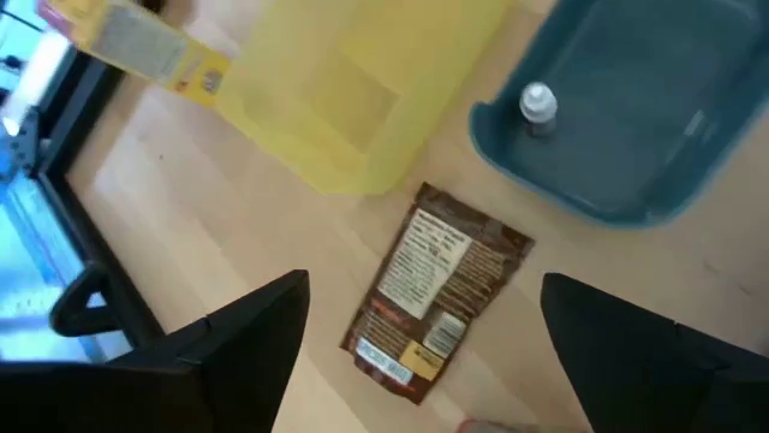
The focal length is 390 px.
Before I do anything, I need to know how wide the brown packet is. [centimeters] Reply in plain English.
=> The real width of the brown packet is roughly 7.0 cm.
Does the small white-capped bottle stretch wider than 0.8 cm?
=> yep
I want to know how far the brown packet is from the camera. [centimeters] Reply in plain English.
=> From where the picture was taken, the brown packet is about 24.7 cm away.
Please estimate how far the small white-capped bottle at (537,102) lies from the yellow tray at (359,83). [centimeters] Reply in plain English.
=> The real-world distance between the small white-capped bottle and the yellow tray at (359,83) is approximately 14.2 cm.
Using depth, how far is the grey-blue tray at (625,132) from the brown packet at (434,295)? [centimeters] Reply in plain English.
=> The estimated distance from the brown packet to the grey-blue tray at (625,132) is 14.5 cm.
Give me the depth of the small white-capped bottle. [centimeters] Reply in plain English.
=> Along the camera's viewing axis, the small white-capped bottle is 19.7 cm out.
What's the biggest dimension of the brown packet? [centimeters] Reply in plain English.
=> Tip to tip, the brown packet measures about 12.3 cm.
